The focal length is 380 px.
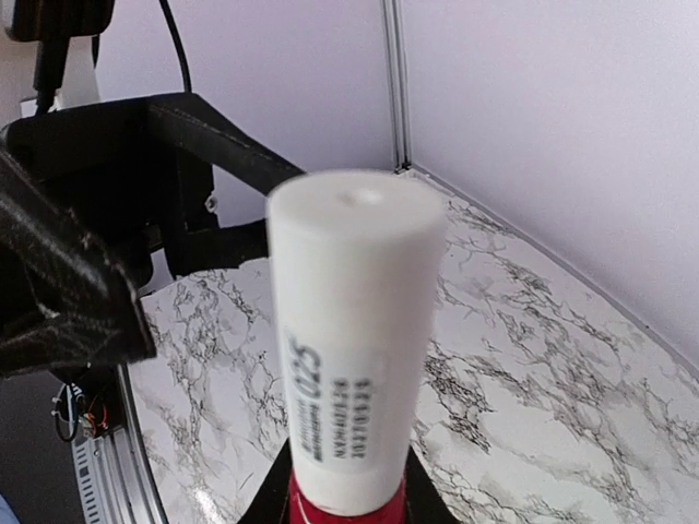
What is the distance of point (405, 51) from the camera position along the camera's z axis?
2.354 feet

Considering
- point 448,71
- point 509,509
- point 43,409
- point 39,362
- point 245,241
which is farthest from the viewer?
point 448,71

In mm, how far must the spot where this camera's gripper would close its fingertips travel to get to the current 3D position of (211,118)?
104

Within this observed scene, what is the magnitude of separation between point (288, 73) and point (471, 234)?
451mm

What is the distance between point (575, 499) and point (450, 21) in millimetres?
759

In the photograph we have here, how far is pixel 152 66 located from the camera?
0.506 metres

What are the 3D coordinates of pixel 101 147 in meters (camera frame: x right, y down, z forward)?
(-0.078, -0.036, 0.102)

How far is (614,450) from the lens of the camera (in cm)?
34.1

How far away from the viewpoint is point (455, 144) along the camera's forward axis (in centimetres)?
72.9

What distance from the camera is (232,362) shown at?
53.0 cm

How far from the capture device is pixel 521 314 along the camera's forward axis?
518 mm

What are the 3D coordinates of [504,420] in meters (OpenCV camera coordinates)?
(0.203, 0.200, 0.408)

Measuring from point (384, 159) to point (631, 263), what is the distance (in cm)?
59.3

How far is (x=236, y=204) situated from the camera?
719mm

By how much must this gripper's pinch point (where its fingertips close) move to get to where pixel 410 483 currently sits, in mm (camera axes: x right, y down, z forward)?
(13, -5, -25)

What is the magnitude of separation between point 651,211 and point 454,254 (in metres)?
0.336

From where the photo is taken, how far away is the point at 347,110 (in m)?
0.759

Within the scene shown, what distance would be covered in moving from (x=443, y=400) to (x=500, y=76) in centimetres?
51.9

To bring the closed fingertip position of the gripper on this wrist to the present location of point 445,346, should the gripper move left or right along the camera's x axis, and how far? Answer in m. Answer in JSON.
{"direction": "right", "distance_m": 0.145}

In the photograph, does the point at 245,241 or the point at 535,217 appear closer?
the point at 245,241

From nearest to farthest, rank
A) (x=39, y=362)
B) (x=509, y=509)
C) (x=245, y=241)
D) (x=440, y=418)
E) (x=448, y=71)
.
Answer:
(x=39, y=362) → (x=245, y=241) → (x=509, y=509) → (x=440, y=418) → (x=448, y=71)

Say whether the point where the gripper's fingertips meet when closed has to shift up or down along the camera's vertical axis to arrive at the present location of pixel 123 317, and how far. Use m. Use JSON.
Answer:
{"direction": "up", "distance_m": 0.044}

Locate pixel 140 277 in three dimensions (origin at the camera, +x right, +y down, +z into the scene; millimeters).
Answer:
(-75, 7, 128)

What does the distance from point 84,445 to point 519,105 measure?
889 millimetres

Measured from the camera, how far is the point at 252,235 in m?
0.112

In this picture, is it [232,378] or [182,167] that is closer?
[182,167]

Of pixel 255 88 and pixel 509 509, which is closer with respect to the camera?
pixel 509 509
